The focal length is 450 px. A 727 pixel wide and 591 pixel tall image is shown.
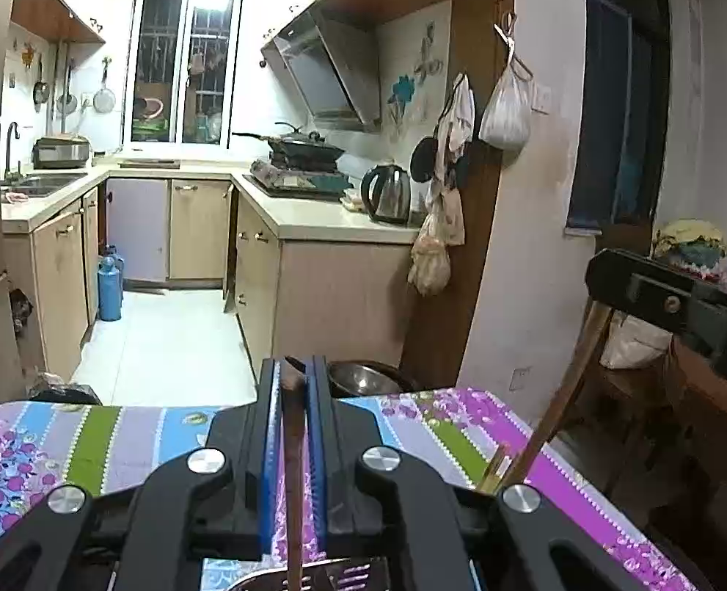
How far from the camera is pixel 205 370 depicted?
77.43 inches

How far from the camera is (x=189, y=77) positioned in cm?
278.8

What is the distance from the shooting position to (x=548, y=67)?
1.223 m

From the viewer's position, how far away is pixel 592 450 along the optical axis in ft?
5.720

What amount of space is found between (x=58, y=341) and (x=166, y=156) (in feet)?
6.108

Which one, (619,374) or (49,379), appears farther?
(619,374)

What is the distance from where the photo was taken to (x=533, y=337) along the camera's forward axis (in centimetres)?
159.7

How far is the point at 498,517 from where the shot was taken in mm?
70

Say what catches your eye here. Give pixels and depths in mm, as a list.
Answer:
- desk (35, 464): 392 mm

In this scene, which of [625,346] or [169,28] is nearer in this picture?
[625,346]

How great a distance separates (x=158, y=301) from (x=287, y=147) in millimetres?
1339

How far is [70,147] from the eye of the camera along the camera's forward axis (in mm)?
2187

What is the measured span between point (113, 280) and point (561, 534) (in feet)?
8.343

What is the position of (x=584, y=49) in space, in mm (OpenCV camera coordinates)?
(808, -823, 1268)

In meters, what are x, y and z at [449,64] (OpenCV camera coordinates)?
(0.315, -0.767, 1.371)

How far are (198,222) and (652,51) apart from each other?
105.99 inches

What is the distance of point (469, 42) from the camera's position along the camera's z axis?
1.251m
